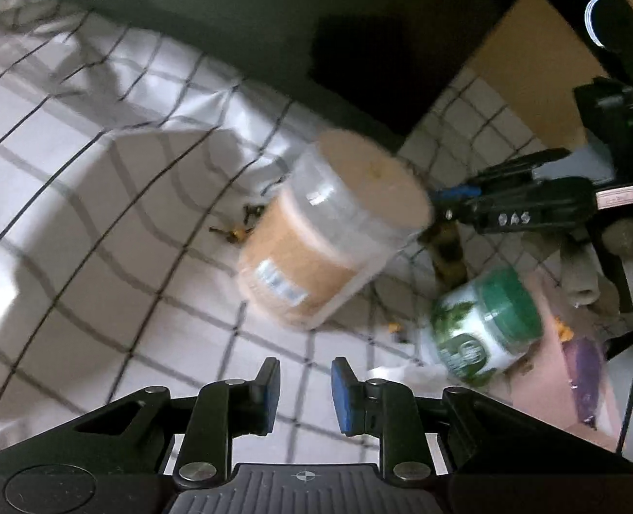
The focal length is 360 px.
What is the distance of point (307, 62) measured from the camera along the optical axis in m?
0.204

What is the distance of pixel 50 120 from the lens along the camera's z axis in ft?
0.483

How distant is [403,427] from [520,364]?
310mm

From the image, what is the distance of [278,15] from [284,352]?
20.6cm

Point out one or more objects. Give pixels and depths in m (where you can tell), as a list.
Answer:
- green-lidded jar [488, 327]: 0.233 m
- pink box [551, 375]: 0.272 m
- clear jar [333, 230]
- brown charm [449, 259]
- cloth [60, 230]: 0.136 m

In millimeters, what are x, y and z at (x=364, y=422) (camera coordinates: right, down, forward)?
(14, 47, 96)

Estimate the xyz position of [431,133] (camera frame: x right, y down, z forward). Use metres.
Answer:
(0.114, -0.122, 0.334)

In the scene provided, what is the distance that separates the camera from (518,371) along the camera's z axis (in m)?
0.311

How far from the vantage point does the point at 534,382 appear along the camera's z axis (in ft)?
0.940

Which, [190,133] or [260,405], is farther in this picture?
[190,133]

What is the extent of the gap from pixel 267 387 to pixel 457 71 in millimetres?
203

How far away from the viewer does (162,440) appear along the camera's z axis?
7.2 centimetres

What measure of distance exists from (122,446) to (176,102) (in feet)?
0.890

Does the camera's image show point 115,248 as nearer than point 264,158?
Yes

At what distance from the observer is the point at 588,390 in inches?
11.78

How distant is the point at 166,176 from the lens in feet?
0.677

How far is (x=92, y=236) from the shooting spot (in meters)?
0.157

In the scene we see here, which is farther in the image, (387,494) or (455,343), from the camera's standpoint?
(455,343)
